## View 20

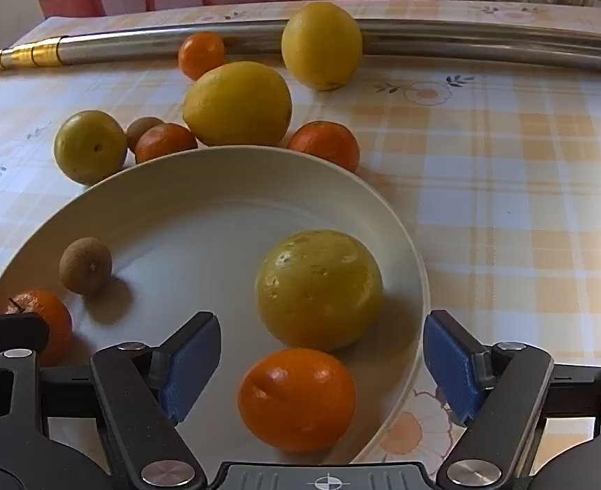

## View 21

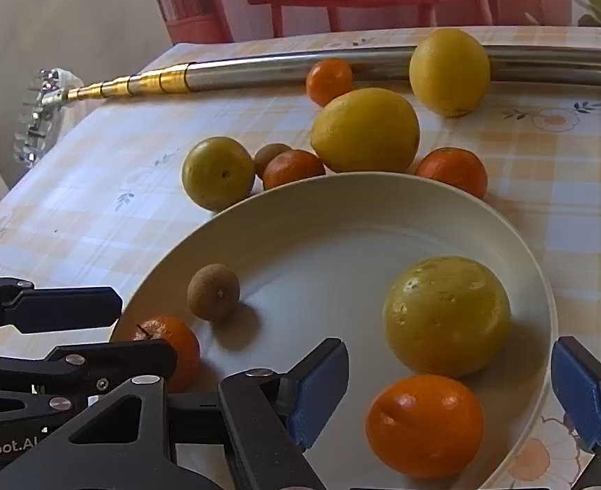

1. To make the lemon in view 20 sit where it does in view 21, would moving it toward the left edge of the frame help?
no
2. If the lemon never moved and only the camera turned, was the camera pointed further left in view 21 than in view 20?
yes
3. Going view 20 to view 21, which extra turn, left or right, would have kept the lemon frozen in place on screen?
right
